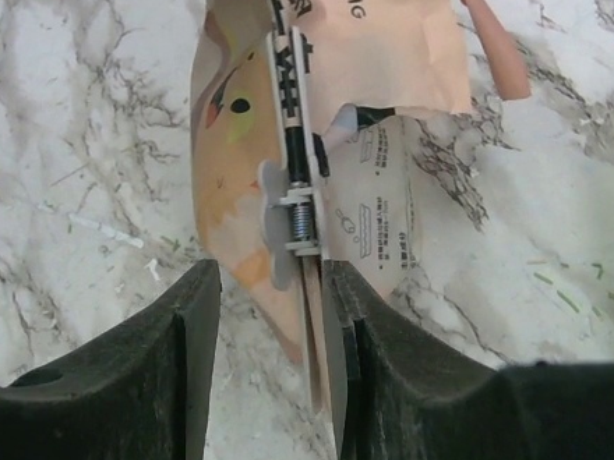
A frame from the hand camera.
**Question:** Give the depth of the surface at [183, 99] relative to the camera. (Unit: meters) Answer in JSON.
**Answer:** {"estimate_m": 0.391}

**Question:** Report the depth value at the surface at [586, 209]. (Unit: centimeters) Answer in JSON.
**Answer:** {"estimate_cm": 32.9}

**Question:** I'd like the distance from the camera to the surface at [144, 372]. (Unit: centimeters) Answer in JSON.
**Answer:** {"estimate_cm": 7.9}

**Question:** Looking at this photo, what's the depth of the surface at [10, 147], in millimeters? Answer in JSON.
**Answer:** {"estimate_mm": 404}

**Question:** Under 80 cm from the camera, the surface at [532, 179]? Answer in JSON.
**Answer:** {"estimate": true}

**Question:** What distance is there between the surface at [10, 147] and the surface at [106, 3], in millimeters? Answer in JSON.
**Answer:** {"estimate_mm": 136}

